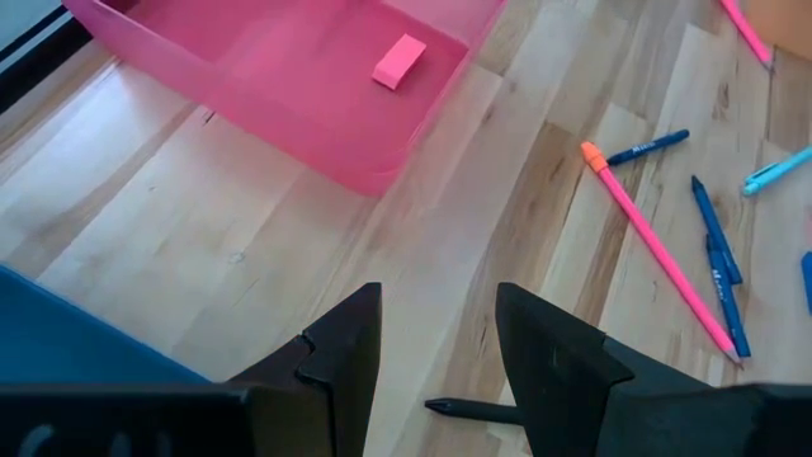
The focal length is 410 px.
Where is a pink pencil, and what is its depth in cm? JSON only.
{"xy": [593, 156], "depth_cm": 31.4}
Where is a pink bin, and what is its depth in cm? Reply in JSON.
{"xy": [269, 59], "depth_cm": 30.8}
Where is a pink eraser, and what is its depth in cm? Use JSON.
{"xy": [399, 61], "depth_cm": 31.6}
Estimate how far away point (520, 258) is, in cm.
27.9
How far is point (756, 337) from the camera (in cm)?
28.3
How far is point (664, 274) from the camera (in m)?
0.291
